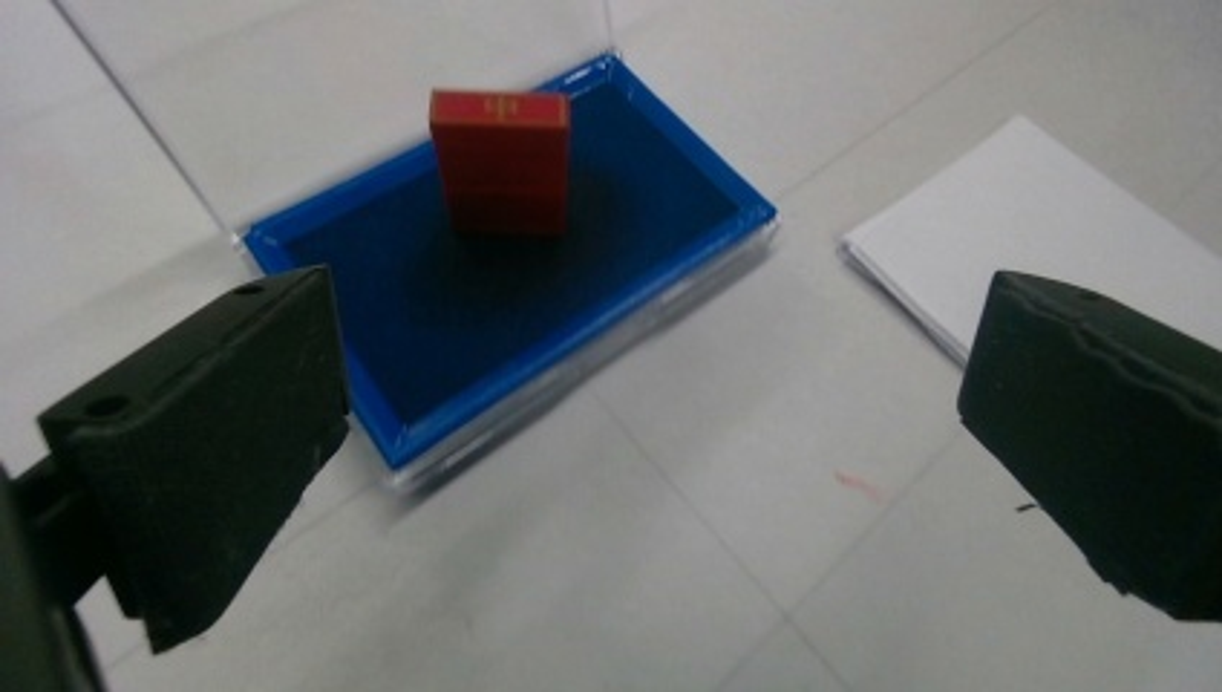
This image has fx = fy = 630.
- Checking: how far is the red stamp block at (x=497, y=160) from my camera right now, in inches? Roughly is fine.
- 6in.
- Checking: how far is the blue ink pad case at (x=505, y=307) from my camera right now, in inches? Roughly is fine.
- 7in.
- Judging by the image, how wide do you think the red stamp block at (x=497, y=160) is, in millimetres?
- 32mm.
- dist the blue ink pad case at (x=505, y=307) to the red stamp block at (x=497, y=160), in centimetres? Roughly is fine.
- 4cm.
